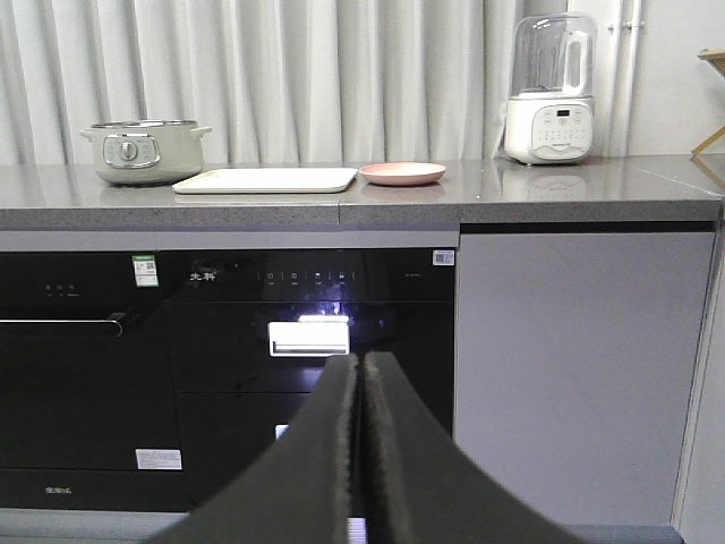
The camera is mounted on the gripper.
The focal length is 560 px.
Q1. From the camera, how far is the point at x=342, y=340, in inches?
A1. Roughly 45.4 inches

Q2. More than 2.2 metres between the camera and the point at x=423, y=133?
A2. Nope

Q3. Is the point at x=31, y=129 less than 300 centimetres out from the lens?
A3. Yep

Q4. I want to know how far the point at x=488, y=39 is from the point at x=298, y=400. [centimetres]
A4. Roughly 110.0 centimetres

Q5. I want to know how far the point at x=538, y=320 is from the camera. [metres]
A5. Roughly 1.107 metres

